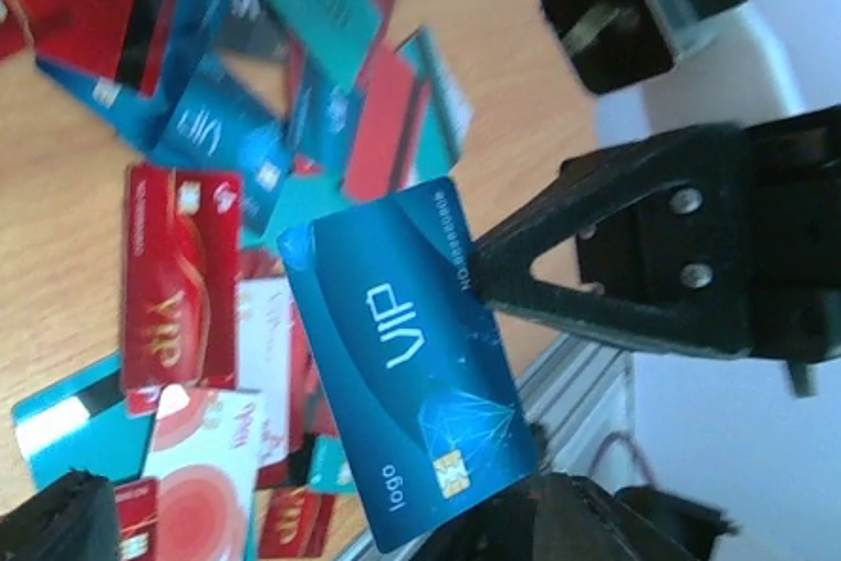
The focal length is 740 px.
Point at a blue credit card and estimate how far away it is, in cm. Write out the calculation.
Position in the image: (405, 337)
Edges: (363, 207), (462, 512)
Span in the image = √((462 - 363)² + (512 - 207)²) = 321 px
Real span ≈ 8.4 cm
Distance from the camera = focal length × real span / span in the image = 740 × 8.4 / 321 = 19.4 cm
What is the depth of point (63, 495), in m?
0.085
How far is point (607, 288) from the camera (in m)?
0.234
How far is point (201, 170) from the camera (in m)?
0.296
